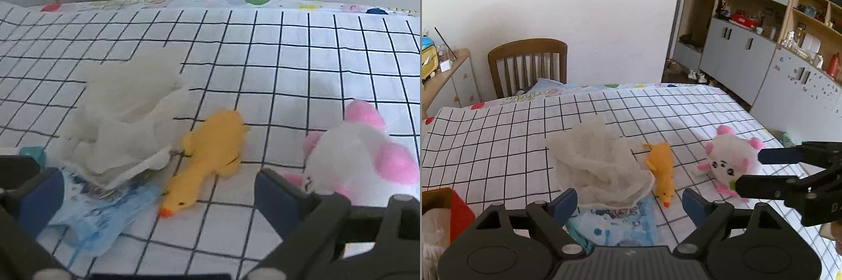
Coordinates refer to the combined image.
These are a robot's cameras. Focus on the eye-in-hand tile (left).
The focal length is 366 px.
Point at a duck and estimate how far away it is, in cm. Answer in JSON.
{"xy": [208, 152], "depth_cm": 30.5}
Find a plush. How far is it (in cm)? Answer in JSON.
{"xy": [360, 157], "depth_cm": 20.2}
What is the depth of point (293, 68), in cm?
40.6
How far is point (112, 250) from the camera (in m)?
0.274
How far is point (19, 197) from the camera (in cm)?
9.3
